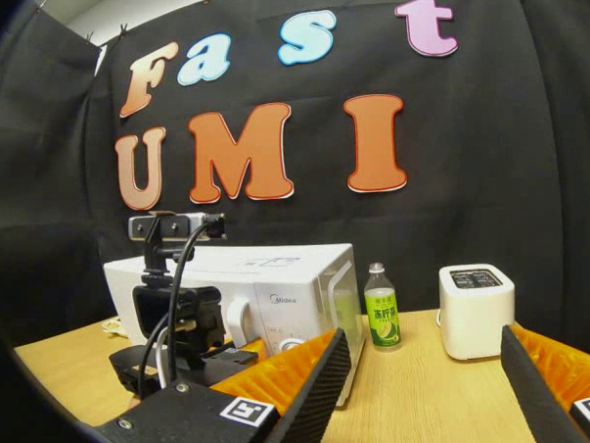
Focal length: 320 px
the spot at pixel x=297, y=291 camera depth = 37.3 cm
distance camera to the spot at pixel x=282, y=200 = 88.9 cm
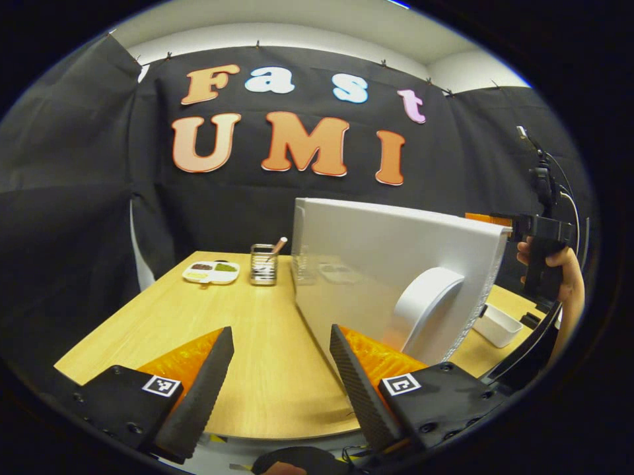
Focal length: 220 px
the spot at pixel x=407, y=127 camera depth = 87.8 cm
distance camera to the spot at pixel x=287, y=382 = 22.7 cm
